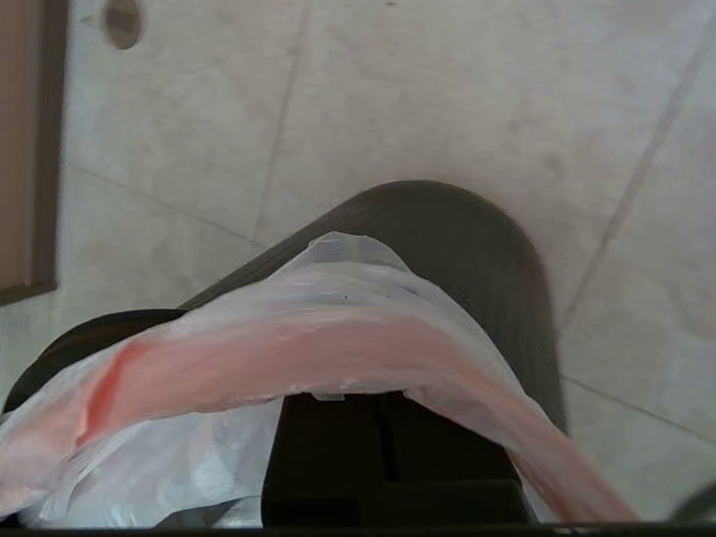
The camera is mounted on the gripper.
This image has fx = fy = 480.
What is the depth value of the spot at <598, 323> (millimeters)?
417 mm.
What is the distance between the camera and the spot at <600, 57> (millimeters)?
357 mm.
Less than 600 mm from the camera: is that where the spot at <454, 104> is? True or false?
True.
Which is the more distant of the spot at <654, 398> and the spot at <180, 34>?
The spot at <180, 34>.
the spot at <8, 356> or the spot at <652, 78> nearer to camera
The spot at <652, 78>.
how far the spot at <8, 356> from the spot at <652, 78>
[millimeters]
897 mm.
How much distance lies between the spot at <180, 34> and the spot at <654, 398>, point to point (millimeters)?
556 mm.
